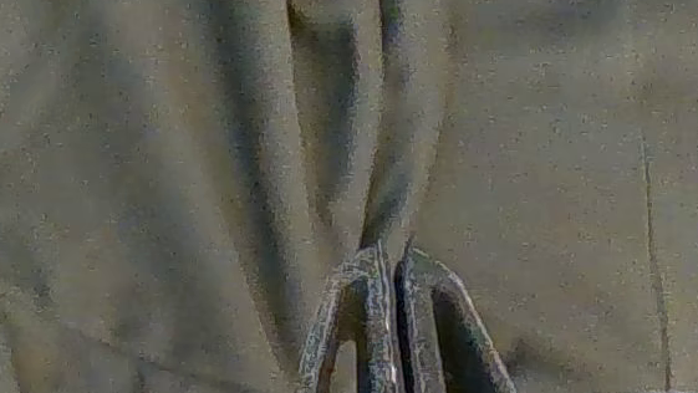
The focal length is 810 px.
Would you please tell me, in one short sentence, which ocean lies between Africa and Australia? The Indian Ocean lies between Africa and Australia.
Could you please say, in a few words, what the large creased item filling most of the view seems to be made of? Woven fabric
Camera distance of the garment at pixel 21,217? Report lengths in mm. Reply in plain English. Close to 201 mm.
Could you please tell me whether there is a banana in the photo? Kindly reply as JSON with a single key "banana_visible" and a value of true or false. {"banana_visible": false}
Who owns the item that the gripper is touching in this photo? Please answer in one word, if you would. Unknown
